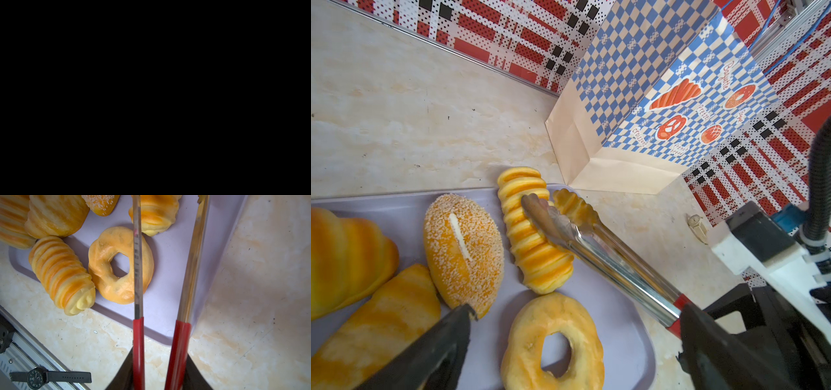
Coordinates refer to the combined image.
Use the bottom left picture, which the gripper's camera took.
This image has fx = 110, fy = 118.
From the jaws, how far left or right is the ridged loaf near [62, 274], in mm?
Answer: left by 123 millimeters
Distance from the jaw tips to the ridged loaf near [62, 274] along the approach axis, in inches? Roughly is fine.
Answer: ~3 inches
